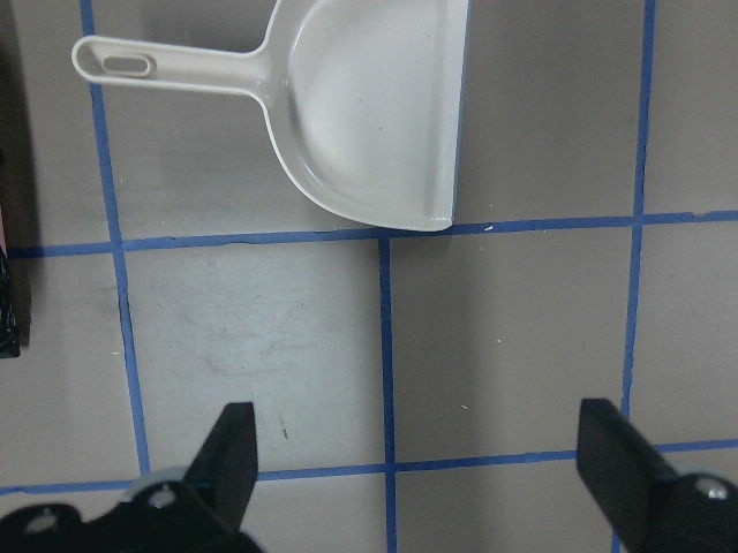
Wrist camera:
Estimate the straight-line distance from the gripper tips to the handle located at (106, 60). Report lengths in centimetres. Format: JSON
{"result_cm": 35.0}
